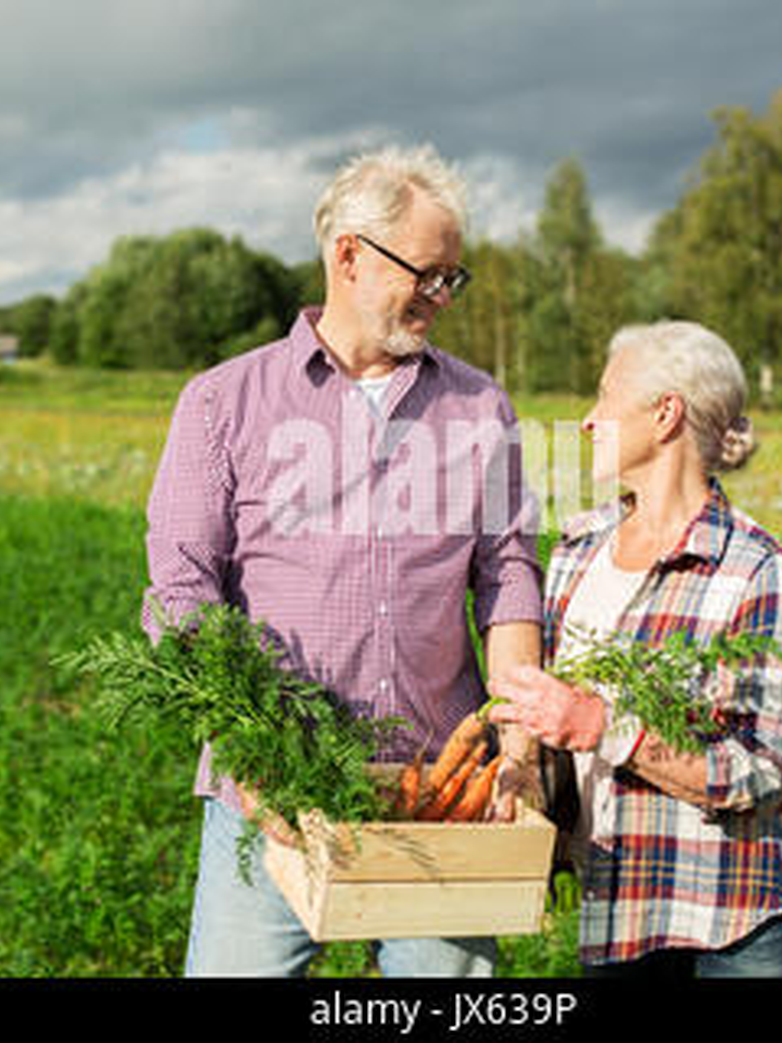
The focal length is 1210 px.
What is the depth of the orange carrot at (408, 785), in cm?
240.6
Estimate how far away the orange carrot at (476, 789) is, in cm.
240.3
